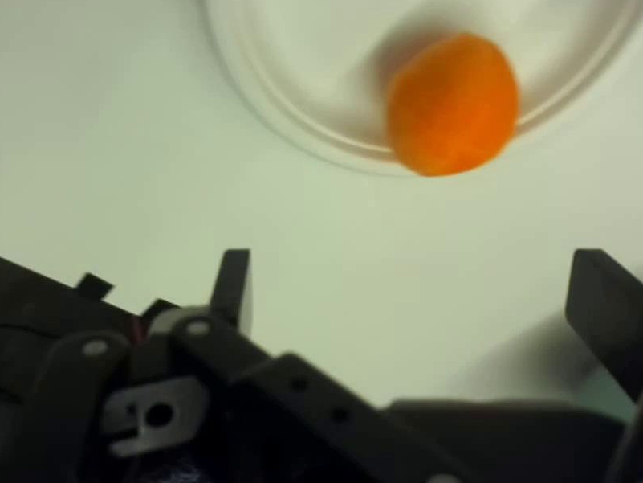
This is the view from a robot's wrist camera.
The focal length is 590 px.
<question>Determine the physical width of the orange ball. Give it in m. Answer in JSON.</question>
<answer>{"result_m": 0.054}</answer>
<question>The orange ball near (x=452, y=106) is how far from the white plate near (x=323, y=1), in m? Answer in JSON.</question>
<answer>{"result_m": 0.064}</answer>
